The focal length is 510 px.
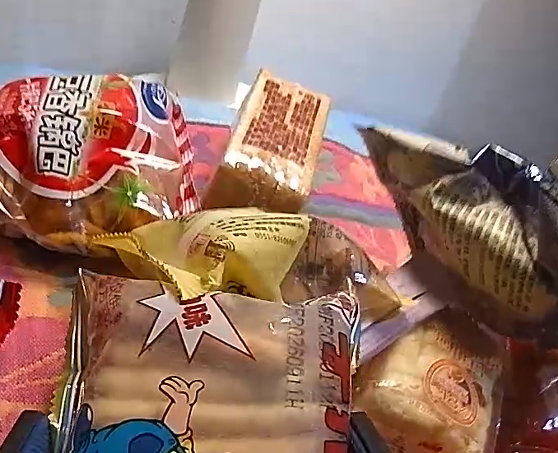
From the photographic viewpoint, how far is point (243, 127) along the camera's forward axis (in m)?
0.202

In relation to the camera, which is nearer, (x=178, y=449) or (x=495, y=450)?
(x=178, y=449)

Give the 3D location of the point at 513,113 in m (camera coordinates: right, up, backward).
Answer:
(0.268, 0.132, -0.522)

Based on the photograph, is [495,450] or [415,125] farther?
[415,125]

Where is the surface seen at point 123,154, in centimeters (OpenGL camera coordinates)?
(-5.8, 2.8, -18.3)

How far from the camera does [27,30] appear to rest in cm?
33.5

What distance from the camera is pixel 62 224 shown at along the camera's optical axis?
171 mm

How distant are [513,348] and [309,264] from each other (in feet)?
0.381

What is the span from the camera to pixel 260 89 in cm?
22.0

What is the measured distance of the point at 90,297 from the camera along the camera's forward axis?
12.0cm

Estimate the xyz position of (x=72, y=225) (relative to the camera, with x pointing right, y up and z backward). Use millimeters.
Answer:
(-74, 1, -172)

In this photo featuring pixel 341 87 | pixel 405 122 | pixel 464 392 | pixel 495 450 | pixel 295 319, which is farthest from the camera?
pixel 405 122

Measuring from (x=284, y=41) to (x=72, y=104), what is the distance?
270 millimetres

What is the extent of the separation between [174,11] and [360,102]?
0.632 ft

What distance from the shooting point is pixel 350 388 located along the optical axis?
110 millimetres

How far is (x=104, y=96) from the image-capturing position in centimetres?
18.7

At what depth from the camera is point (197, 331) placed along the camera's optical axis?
0.111 m

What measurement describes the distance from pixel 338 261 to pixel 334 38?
1.043 feet

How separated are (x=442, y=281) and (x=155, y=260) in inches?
4.14

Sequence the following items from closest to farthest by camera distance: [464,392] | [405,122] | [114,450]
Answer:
[114,450], [464,392], [405,122]

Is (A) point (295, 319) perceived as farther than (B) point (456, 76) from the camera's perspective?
No

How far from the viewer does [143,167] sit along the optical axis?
0.185m

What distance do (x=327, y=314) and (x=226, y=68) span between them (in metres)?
0.250
